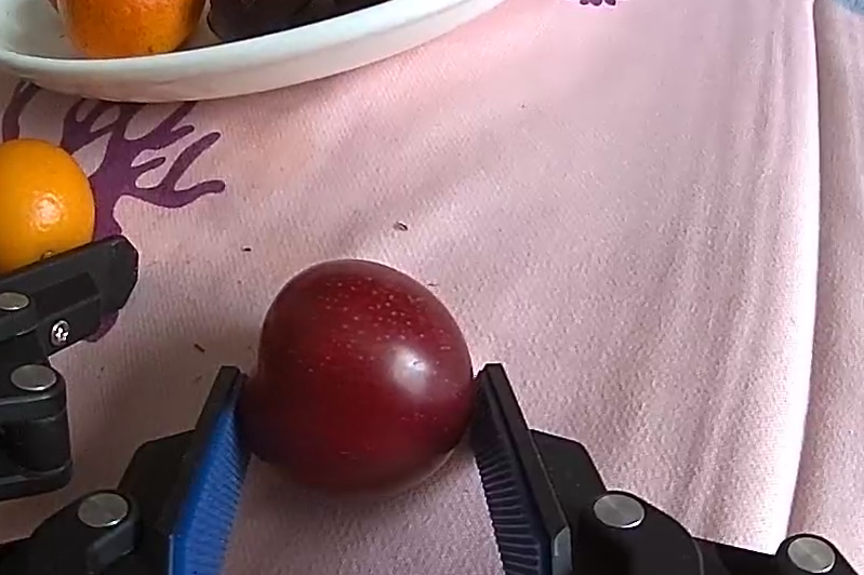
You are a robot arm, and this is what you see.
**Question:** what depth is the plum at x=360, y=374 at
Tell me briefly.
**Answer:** About 10 centimeters.

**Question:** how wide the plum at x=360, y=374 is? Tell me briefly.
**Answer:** Roughly 4 centimeters.

